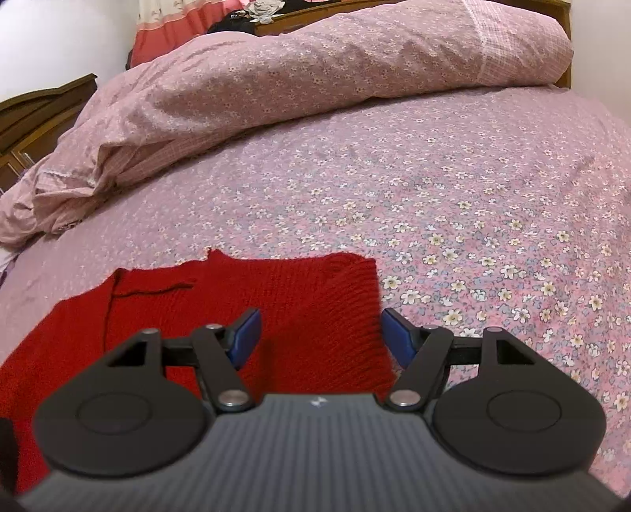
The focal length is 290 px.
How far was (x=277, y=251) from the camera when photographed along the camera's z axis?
25.2 cm

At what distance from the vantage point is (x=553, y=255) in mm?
161

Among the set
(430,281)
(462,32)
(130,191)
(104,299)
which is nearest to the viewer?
(430,281)

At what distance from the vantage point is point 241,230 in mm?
290

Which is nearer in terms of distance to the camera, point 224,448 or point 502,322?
point 224,448

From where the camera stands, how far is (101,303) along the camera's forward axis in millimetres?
246

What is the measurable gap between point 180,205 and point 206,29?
2.23 m

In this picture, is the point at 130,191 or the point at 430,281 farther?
the point at 130,191

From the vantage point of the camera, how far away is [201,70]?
16.01 inches

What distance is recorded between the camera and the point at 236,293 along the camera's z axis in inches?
8.13

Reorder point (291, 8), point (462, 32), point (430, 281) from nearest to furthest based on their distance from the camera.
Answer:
1. point (430, 281)
2. point (462, 32)
3. point (291, 8)

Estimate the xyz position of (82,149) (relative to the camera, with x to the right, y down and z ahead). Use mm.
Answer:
(-537, -214, 474)

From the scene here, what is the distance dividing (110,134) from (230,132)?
240 millimetres

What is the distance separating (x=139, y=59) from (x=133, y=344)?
2622mm

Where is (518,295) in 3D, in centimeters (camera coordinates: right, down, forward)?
(12.4, 3.3, 15.2)

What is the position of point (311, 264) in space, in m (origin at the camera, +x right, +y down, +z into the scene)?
(-0.006, 0.014, 0.205)

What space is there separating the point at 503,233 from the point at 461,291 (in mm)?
67

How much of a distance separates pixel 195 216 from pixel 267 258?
0.15 meters

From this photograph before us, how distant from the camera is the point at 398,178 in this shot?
28.1cm

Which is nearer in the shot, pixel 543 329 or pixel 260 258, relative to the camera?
pixel 543 329

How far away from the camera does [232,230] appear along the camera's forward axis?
0.965 ft

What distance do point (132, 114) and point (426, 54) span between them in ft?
1.72

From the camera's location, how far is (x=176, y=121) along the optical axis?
435mm
